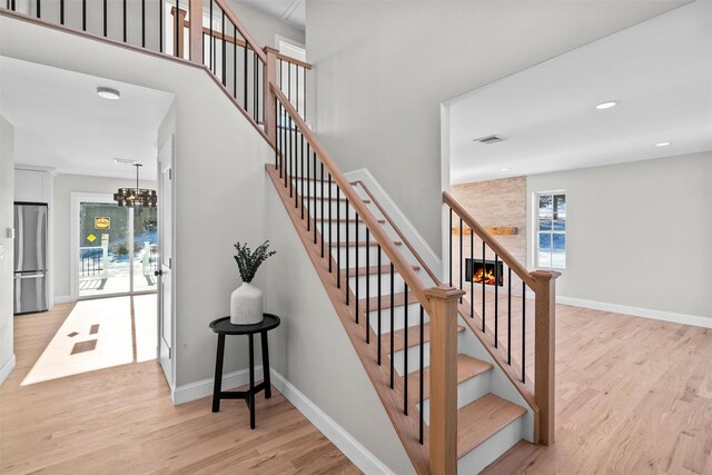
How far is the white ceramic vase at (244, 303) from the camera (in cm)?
250.8
